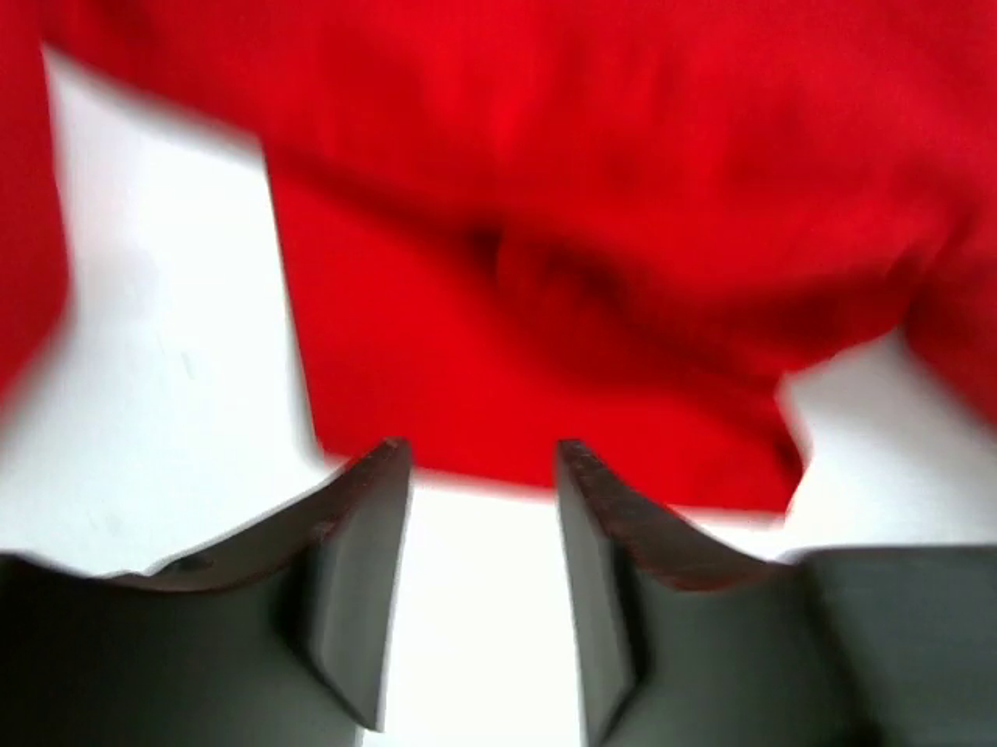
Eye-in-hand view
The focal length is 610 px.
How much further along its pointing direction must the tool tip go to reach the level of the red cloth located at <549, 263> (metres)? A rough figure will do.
0.11 metres
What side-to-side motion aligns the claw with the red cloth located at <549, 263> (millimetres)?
25 millimetres right
